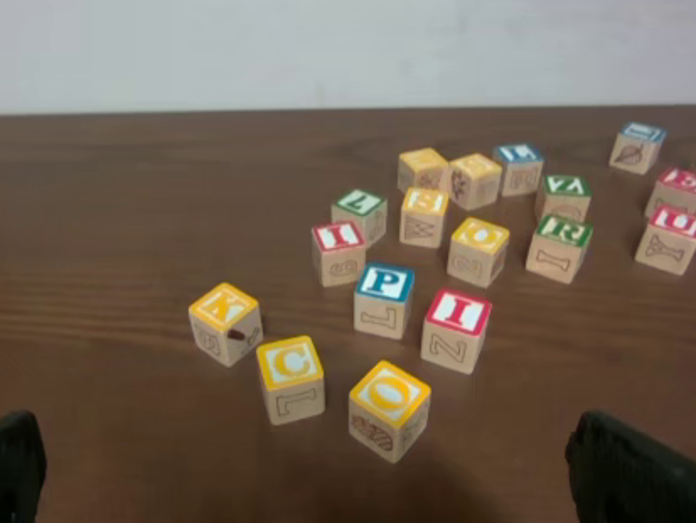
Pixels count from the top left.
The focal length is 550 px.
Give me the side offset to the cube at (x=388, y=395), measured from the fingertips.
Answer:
4.2 centimeters right.
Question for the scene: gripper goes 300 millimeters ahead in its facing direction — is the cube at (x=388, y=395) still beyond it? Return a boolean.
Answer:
False
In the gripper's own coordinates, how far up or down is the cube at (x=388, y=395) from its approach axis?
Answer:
10.3 centimeters down.
